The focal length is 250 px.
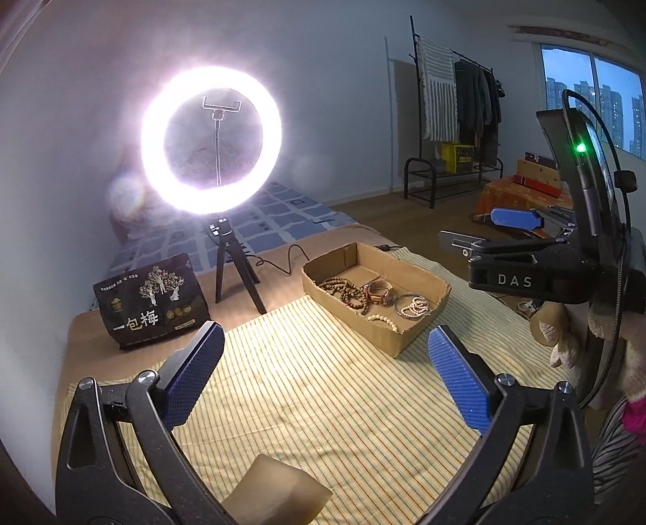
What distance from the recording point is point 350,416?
284 mm

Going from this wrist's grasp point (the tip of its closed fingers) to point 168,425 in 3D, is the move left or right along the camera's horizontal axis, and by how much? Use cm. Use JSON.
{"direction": "left", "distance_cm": 5.2}

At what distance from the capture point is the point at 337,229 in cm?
82.2

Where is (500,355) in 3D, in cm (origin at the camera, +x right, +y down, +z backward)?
(30.6, 17.5, -32.3)

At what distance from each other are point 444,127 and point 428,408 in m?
2.198

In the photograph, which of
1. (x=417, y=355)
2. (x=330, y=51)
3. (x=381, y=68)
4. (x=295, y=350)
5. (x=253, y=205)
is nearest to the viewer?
(x=417, y=355)

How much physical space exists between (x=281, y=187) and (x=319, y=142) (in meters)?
0.591

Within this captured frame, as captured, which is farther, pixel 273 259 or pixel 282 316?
pixel 273 259

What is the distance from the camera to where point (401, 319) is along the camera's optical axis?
431mm

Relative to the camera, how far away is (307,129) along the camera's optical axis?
170.1 cm

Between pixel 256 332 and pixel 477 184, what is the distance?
3.004 metres

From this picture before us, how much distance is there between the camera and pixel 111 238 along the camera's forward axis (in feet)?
2.773

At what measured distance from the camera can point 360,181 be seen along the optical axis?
2116mm

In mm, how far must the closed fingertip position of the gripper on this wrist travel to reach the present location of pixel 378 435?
245

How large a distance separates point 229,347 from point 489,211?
1.762 metres

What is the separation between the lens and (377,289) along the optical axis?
0.517 metres

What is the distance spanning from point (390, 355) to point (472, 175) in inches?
120.67

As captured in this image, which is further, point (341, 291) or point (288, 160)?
point (288, 160)

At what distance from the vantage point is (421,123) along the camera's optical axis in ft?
5.564

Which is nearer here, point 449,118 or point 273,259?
point 273,259

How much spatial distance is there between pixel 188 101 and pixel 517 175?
207.2 centimetres

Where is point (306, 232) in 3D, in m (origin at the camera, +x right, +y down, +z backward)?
(-0.059, -0.079, -0.854)

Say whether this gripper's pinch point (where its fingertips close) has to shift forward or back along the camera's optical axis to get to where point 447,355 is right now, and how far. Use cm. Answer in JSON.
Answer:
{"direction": "back", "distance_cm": 4.0}

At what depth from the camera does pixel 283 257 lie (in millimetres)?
688

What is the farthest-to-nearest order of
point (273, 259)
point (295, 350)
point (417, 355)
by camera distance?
1. point (273, 259)
2. point (295, 350)
3. point (417, 355)

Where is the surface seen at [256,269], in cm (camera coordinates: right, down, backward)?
(-17.6, 3.9, -64.3)

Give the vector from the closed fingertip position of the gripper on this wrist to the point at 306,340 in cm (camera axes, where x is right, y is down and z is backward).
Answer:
(-2.9, 11.5, -28.5)
